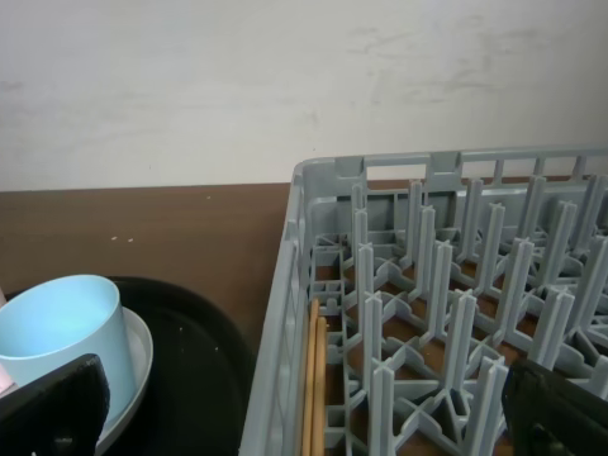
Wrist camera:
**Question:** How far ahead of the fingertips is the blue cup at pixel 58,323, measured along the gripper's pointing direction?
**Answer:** Looks like 0.160 meters.

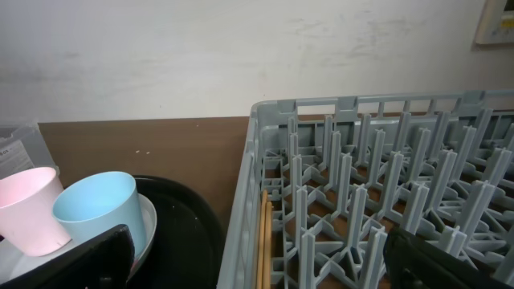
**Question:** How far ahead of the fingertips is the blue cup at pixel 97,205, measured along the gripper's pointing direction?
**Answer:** Looks like 0.158 meters.

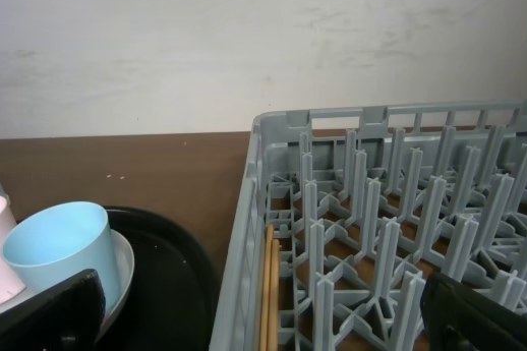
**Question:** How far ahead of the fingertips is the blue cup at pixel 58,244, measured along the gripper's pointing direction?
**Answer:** Looks like 0.158 meters.

